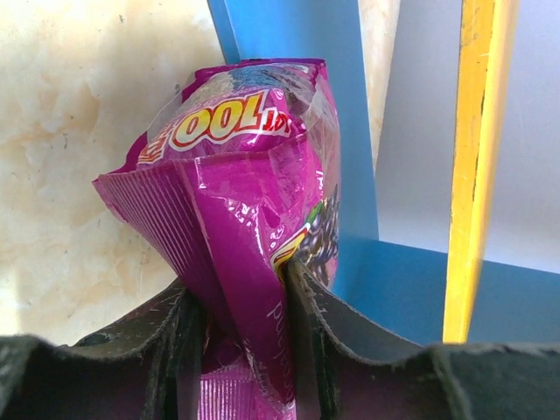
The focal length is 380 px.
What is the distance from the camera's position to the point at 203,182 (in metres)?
0.089

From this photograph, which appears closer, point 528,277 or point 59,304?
point 59,304

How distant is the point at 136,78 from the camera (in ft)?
0.595

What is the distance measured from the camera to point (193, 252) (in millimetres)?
100

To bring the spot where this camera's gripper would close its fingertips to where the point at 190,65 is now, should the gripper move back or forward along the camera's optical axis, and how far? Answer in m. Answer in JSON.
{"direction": "forward", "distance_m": 0.062}

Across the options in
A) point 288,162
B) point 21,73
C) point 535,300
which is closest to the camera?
point 288,162

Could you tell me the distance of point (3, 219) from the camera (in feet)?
0.454

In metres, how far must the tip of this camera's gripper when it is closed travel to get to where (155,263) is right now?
0.083

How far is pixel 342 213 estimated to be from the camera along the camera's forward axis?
1.357 feet

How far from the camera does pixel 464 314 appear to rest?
284 mm

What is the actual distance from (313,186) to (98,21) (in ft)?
0.399

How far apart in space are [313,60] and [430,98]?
1.339 ft

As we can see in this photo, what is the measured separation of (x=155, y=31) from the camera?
0.187 meters

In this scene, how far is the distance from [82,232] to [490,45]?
0.198 m

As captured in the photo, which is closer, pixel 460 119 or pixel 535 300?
pixel 460 119

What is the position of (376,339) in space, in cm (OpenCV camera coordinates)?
(1.8, 2.5, 7.2)

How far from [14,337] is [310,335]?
0.055m

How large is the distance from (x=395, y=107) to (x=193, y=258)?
20.77 inches

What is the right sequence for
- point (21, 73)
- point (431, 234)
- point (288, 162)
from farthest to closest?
point (431, 234) → point (21, 73) → point (288, 162)

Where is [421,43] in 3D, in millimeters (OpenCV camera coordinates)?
(196, -232, 536)

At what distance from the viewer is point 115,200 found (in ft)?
0.342

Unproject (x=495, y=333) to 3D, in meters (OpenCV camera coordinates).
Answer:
(0.231, 0.133, 0.414)

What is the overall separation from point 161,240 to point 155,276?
0.383 feet

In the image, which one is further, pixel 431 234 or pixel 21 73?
pixel 431 234

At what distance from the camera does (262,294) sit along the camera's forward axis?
0.346ft

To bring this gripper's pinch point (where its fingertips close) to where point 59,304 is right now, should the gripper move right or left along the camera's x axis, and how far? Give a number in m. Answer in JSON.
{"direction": "left", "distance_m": 0.086}

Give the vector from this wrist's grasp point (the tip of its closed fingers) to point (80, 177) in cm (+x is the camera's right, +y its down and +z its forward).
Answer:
(-7.6, -3.6, 1.5)
